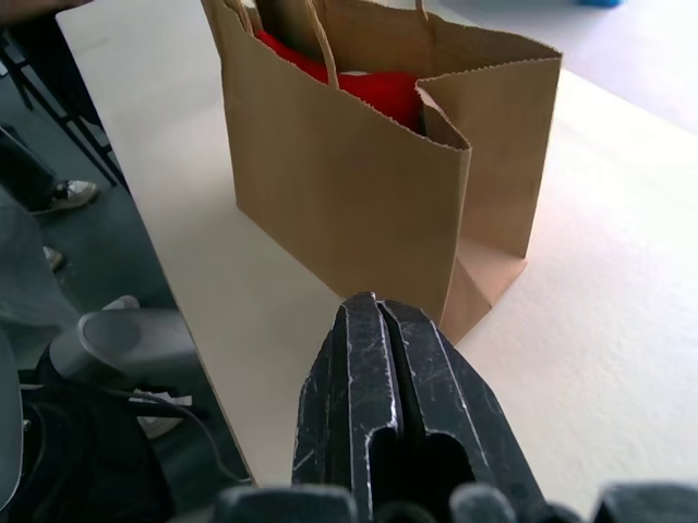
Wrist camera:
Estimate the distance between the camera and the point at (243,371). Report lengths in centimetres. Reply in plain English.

The point at (243,371) sits 25.0 centimetres from the camera.

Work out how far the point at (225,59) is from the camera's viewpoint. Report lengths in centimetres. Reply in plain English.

The camera is separated from the point at (225,59) by 23.0 centimetres.

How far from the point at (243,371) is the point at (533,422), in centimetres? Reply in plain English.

distance from the point at (533,422) to the point at (243,371) is roughly 15.8 centimetres

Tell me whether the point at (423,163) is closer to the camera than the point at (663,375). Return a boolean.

True

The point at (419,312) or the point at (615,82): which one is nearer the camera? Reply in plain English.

Of the point at (615,82) and the point at (419,312), the one nearer the lens is the point at (419,312).

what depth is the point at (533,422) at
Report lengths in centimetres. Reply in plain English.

The z-distance from the camera to the point at (533,422) is 21.1 centimetres.

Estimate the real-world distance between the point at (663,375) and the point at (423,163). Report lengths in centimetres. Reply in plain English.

Measured point to point, the point at (663,375) and the point at (423,163) are 17.4 centimetres apart.

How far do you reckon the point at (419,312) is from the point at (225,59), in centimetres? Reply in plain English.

Measured point to point, the point at (419,312) and the point at (225,59) are 20.6 centimetres apart.

